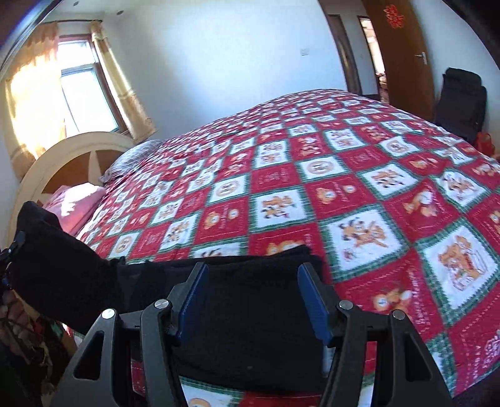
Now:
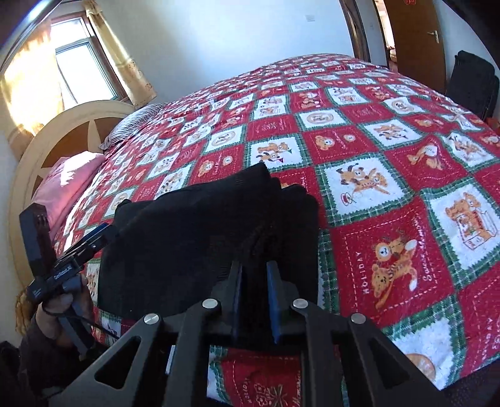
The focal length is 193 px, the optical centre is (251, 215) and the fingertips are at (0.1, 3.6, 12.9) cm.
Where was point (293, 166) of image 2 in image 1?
[298, 222]
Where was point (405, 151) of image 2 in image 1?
[401, 200]
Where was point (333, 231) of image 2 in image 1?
[337, 286]
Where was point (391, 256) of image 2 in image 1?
[389, 306]
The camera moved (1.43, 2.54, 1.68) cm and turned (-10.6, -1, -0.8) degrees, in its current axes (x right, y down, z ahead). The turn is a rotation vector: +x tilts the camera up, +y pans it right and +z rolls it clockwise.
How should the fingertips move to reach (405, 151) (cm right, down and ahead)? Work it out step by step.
Same point in image 1: (401, 200)
Lens distortion: too large to triangulate
Estimated depth ~ 17.6 cm
Right of the camera ~ 19.4 cm
Down from the camera ~ -8.0 cm
From the fingertips = (right, down, depth) - fingertips = (19.4, -8.0, 17.6) - (0.1, 3.6, 12.9) = (19.3, -11.6, 4.7) cm
Between the fingers? no
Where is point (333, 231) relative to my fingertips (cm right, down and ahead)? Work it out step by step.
Same point in image 1: (337, 286)
Lens distortion: too large to triangulate
Estimated depth ~ 15.8 cm
Right of the camera ~ 7.1 cm
Down from the camera ~ 1.4 cm
From the fingertips = (right, down, depth) - fingertips = (7.1, 1.4, 15.8) - (0.1, 3.6, 12.9) = (7.0, -2.2, 2.9) cm
Between the fingers? no
